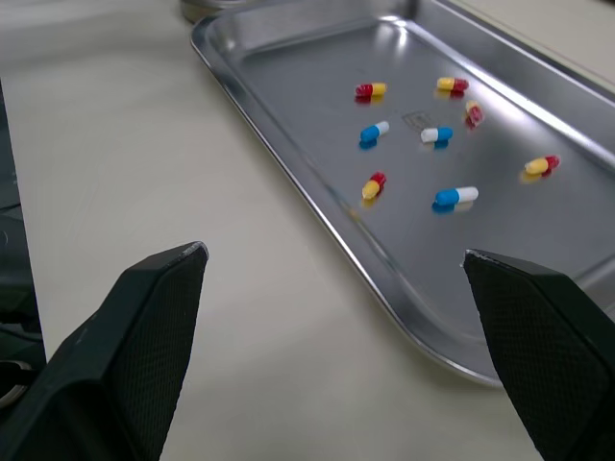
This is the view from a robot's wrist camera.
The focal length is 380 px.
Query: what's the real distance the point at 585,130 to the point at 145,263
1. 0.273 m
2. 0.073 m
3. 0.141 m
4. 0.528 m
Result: 1
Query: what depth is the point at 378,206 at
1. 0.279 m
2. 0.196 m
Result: 2
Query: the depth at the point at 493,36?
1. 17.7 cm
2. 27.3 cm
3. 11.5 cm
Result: 2
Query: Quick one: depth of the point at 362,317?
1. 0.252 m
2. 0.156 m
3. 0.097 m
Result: 2
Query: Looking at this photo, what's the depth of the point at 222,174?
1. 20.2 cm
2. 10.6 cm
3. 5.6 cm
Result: 1
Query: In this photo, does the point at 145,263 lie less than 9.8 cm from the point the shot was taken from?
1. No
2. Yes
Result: 2
